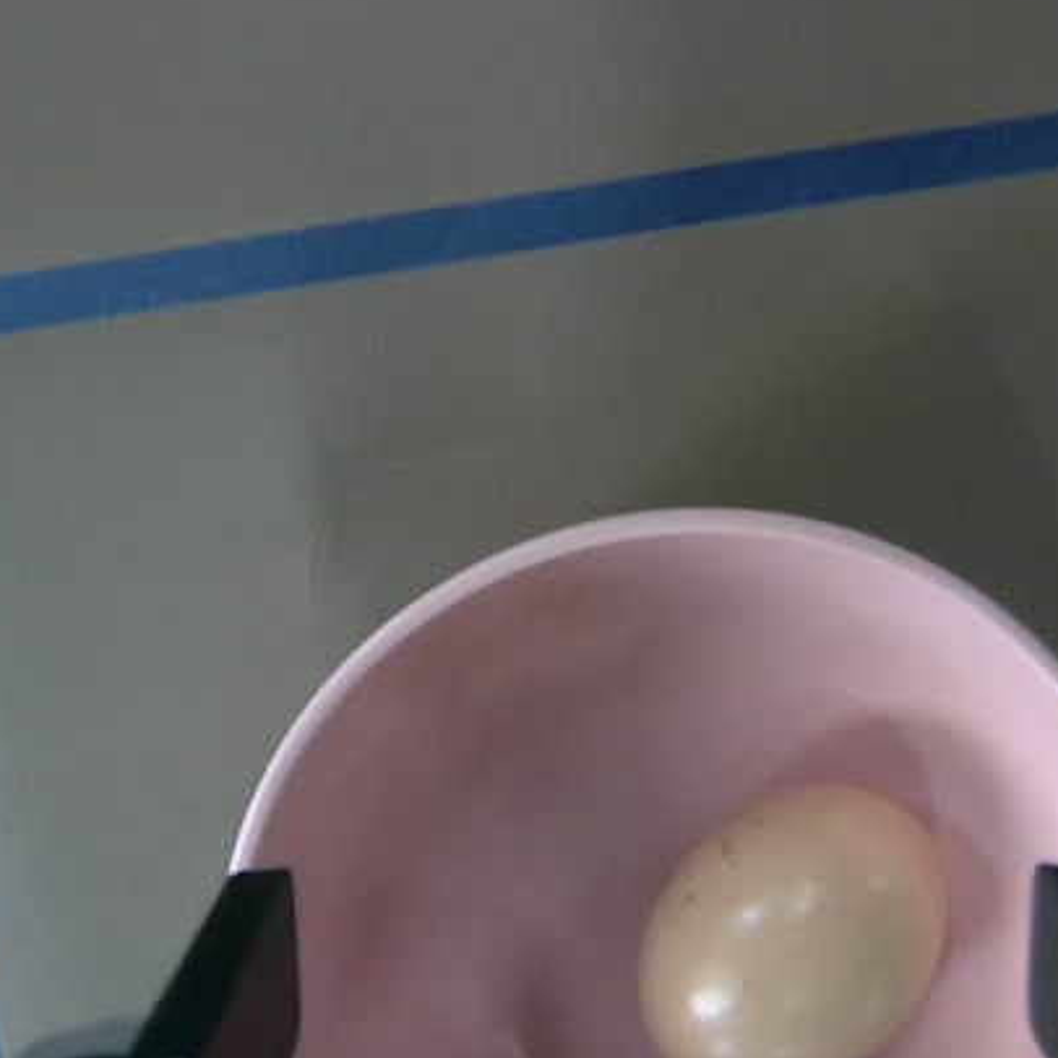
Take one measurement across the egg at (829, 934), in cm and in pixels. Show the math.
True span ≈ 4.9 cm
Edge pixels: (644, 934), (944, 934)
Span in pixels = 944 - 644 = 300 px
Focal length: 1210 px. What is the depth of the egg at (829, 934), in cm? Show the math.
Distance = focal length * true span / span in pixels = 1210 * 4.9 / 300 = 19.8 cm
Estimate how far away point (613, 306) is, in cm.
21.0
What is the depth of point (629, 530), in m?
0.16
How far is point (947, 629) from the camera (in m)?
0.18
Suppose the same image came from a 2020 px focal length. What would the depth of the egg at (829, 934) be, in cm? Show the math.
Distance = focal length * true span / span in pixels = 2020 * 4.9 / 300 = 33.0 cm
